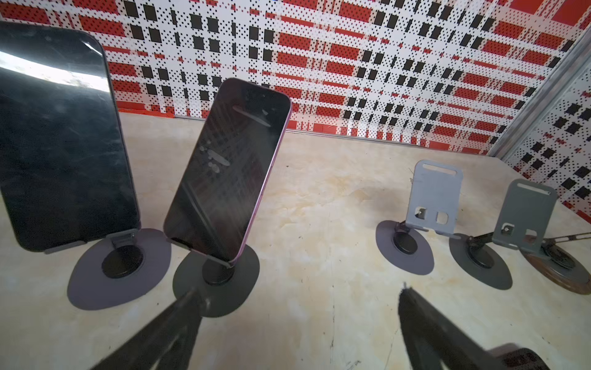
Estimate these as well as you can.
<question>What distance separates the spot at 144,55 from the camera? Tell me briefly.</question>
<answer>Around 43 cm.</answer>
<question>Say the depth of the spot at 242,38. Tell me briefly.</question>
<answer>About 43 cm from the camera.</answer>
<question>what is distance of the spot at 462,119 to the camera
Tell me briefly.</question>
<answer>60 cm, roughly.</answer>
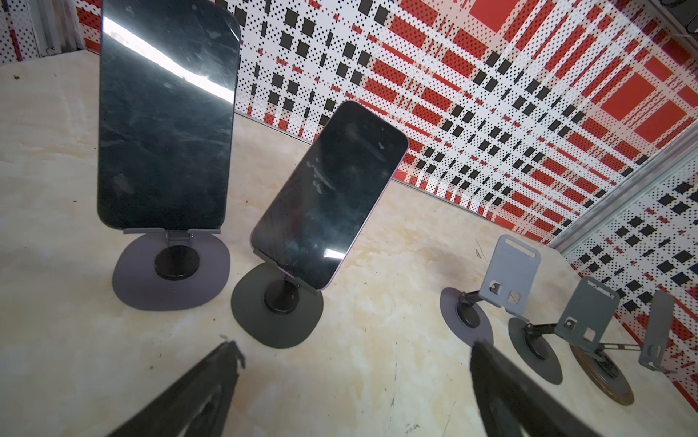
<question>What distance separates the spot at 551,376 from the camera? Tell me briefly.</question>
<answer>Around 33 cm.</answer>
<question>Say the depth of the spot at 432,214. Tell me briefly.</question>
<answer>About 51 cm from the camera.</answer>
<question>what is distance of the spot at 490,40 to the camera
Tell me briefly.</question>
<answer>45 cm, roughly.</answer>
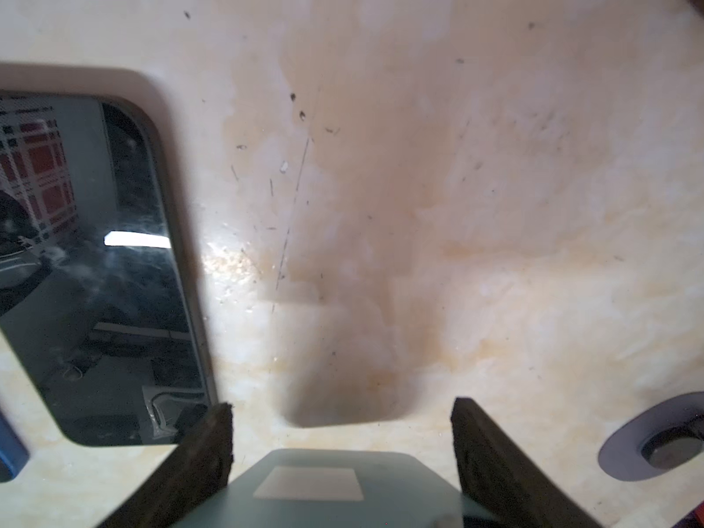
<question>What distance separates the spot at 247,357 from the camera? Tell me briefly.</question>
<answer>Around 14 cm.</answer>
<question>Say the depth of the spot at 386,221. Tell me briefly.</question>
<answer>About 11 cm from the camera.</answer>
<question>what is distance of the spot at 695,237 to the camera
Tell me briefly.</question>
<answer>13 cm, roughly.</answer>
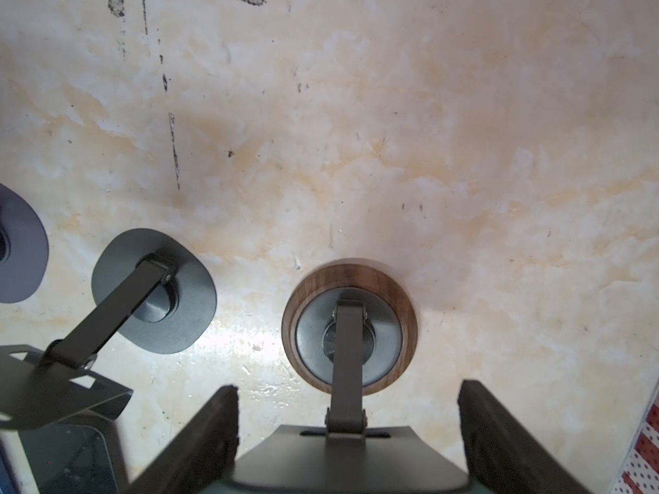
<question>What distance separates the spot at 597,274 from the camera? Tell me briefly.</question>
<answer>Around 18 cm.</answer>
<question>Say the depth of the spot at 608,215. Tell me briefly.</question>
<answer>About 17 cm from the camera.</answer>
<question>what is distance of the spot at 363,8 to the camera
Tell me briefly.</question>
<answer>16 cm, roughly.</answer>
